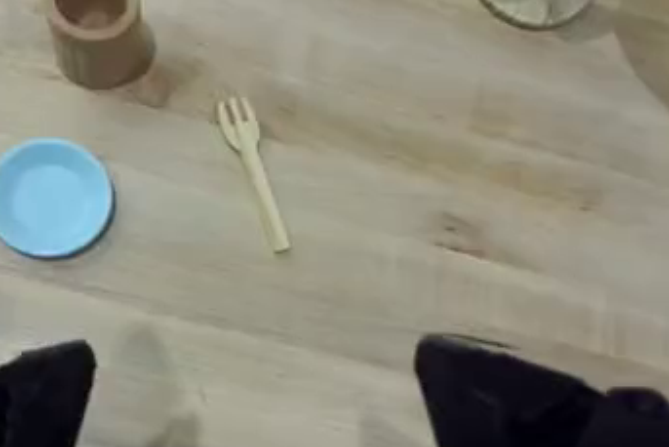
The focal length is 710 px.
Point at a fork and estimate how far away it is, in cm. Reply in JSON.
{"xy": [236, 120], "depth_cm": 48.4}
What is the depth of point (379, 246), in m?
0.484
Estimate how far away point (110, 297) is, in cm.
45.2
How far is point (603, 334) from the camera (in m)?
0.493
